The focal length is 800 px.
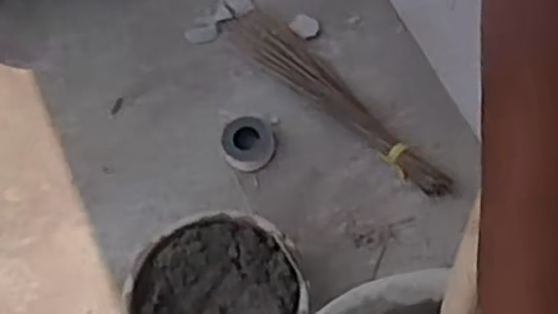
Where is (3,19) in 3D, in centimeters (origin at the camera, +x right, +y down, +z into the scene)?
(-50.5, -25.4, 154.1)

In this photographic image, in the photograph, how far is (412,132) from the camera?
1363mm

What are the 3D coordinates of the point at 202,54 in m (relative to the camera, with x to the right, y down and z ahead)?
(-0.139, -0.191, 1.505)

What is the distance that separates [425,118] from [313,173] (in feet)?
0.719

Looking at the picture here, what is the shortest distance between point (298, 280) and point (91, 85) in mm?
589

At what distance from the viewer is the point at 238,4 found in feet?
4.935

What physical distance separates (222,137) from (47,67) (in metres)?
0.362

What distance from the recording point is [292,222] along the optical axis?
134.3 centimetres

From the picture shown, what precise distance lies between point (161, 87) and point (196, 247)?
416mm

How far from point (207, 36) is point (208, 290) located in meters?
0.533

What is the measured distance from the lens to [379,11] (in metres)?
1.493

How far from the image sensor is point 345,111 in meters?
1.389

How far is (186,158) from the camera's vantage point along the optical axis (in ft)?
4.628

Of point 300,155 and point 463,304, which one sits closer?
point 463,304

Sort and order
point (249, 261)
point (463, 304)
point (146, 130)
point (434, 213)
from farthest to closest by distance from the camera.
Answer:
1. point (146, 130)
2. point (434, 213)
3. point (249, 261)
4. point (463, 304)

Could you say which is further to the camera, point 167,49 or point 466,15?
point 167,49

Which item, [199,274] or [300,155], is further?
[300,155]

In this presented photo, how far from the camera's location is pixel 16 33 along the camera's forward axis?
1520 millimetres

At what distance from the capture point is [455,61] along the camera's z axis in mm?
1253

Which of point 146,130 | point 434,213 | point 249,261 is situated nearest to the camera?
point 249,261

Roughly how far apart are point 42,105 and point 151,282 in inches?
18.80

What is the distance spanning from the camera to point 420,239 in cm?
128.6

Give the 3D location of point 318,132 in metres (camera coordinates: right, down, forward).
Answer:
(0.070, -0.042, 1.387)
